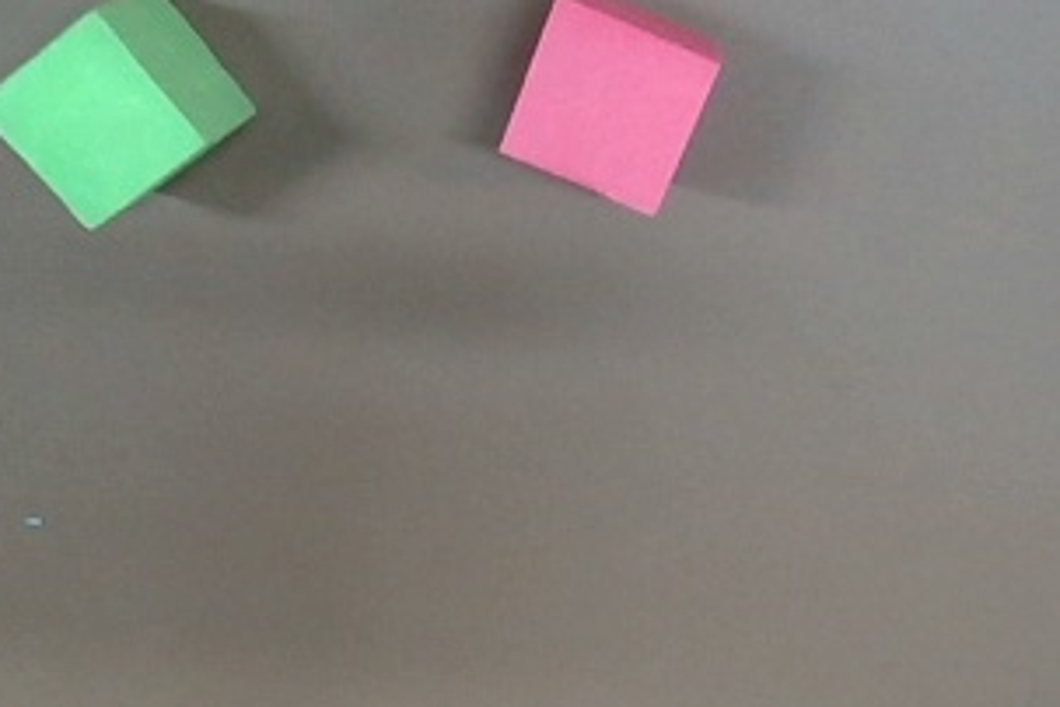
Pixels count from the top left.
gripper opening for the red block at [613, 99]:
63 millimeters
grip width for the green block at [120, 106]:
77 millimeters
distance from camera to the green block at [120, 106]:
476 millimeters
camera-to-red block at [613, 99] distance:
466 millimeters
